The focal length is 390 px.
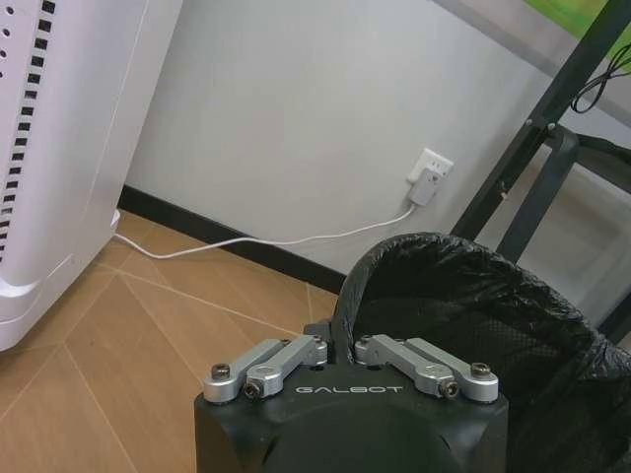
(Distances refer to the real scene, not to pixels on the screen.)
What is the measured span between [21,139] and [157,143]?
1.791 ft

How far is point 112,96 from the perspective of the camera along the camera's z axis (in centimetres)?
41.9

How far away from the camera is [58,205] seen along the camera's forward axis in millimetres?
397

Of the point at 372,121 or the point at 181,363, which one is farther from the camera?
the point at 372,121

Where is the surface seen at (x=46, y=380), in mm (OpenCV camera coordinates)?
(-335, 174, 478)

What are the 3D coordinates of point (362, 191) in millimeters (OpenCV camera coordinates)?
(109, -119, 938)

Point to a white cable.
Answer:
(247, 239)

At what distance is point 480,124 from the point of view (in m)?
0.891

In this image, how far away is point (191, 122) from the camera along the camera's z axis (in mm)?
846

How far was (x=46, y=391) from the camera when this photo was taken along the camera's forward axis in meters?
0.466

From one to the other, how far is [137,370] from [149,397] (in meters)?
0.049

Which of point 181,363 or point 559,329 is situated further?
point 181,363

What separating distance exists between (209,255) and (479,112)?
2.305ft

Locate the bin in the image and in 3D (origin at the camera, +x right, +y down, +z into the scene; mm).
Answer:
(463,315), at (109, 56, 289)

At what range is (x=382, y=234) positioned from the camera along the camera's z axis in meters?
0.987

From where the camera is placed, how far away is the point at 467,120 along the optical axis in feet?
2.906

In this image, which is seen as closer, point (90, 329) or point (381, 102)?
point (90, 329)

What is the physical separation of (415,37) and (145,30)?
1.900 ft

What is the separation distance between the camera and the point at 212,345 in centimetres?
66.7
